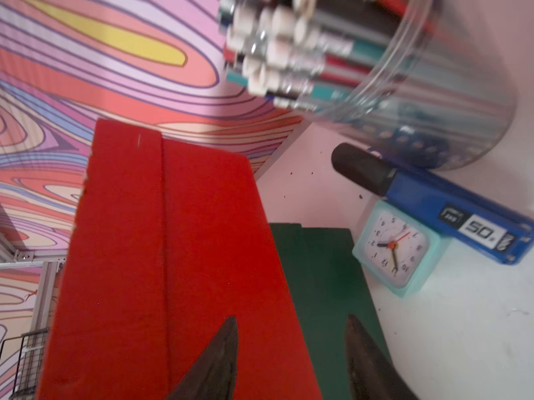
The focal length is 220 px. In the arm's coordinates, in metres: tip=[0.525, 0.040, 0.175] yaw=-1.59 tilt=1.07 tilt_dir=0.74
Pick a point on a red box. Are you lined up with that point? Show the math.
Red box: at (164, 243)
Where the gripper would land if lowered vertically: (439, 293)
Error right in the picture: about -0.082 m
Error up in the picture: about 0.033 m
Picture right, in the arm's axes = (cos(yaw), sin(yaw)) = (cos(-1.59), sin(-1.59)) = (-0.019, -1.000)
Picture up, in the arm's axes = (-sin(yaw), cos(yaw)) = (1.000, -0.019)
Move = error right * picture right + error up * picture up = -0.082 * (-0.019, -1.000) + 0.033 * (1.000, -0.019) = (0.035, 0.081) m
New position = tip + move = (0.525, 0.040) + (0.035, 0.081) = (0.560, 0.121) m
Length of the move = sqrt(0.035^2 + 0.081^2) = 0.088 m
Lined up (within 0.02 m)? 0.088 >= 0.02, so no
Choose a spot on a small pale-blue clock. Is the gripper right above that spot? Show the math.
Small pale-blue clock: at (395, 247)
Where the gripper would land if lowered vertically: (439, 293)
Error right in the picture: about -0.021 m
Error up in the picture: about 0.035 m
Picture right, in the arm's axes = (cos(yaw), sin(yaw)) = (cos(-1.59), sin(-1.59)) = (-0.019, -1.000)
Picture up, in the arm's axes = (-sin(yaw), cos(yaw)) = (1.000, -0.019)
Move = error right * picture right + error up * picture up = -0.021 * (-0.019, -1.000) + 0.035 * (1.000, -0.019) = (0.035, 0.020) m
New position = tip + move = (0.525, 0.040) + (0.035, 0.020) = (0.560, 0.060) m
Length of the move = sqrt(0.035^2 + 0.020^2) = 0.040 m
Lined up (within 0.02 m)? 0.040 >= 0.02, so no
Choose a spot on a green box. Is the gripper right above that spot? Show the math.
Green box: at (322, 276)
Where the gripper would land if lowered vertically: (439, 293)
Error right in the picture: about -0.070 m
Error up in the picture: about 0.010 m
Picture right, in the arm's axes = (cos(yaw), sin(yaw)) = (cos(-1.59), sin(-1.59)) = (-0.019, -1.000)
Picture up, in the arm's axes = (-sin(yaw), cos(yaw)) = (1.000, -0.019)
Move = error right * picture right + error up * picture up = -0.070 * (-0.019, -1.000) + 0.010 * (1.000, -0.019) = (0.011, 0.070) m
New position = tip + move = (0.525, 0.040) + (0.011, 0.070) = (0.536, 0.110) m
Length of the move = sqrt(0.011^2 + 0.070^2) = 0.071 m
Lined up (within 0.02 m)? 0.071 >= 0.02, so no
